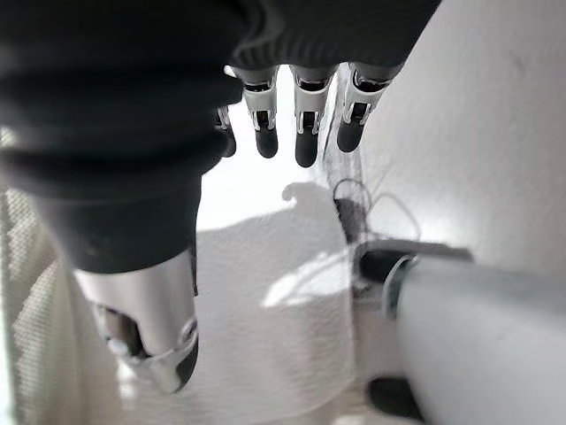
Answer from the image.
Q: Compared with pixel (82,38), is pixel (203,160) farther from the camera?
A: yes
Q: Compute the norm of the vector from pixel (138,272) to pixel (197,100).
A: about 4.9 centimeters
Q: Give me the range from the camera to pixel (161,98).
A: about 6.1 centimeters
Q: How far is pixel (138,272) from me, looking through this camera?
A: about 8.0 centimeters
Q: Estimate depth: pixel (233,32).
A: about 6.8 centimeters
